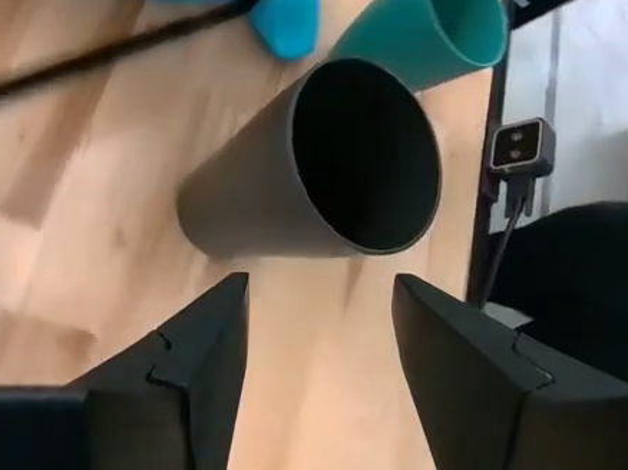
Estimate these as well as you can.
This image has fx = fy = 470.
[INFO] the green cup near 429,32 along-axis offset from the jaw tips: 0.185m
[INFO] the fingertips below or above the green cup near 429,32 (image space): Below
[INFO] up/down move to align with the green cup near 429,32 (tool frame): Up 0.064m
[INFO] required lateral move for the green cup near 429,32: Right
